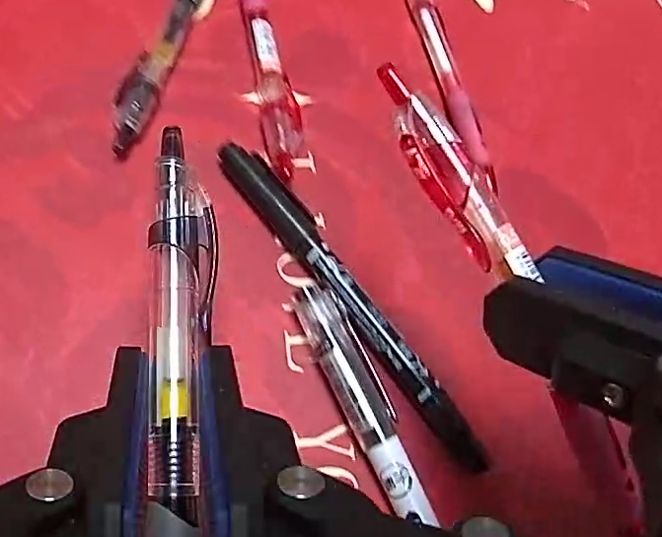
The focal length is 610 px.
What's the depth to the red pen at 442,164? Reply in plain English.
It's roughly 0.138 m from the lens.
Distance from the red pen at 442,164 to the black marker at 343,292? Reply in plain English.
Around 0.065 m.
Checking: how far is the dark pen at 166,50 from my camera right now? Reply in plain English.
0.224 m from the camera.
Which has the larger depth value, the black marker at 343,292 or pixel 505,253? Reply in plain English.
The black marker at 343,292, I'd say.
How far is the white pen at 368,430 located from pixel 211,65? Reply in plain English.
The distance is about 0.156 m.
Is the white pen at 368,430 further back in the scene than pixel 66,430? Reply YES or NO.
YES
